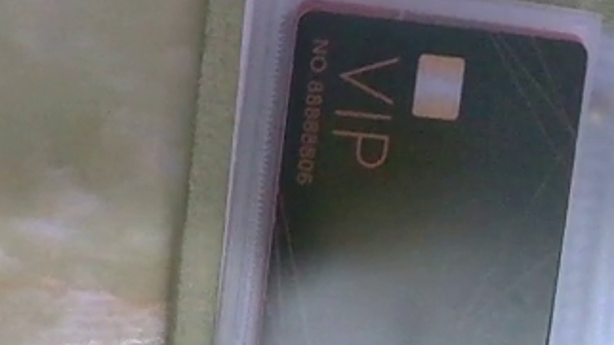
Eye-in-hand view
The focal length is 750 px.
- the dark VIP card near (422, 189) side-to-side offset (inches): right by 1.1
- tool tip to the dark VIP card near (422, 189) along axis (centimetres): 3.7
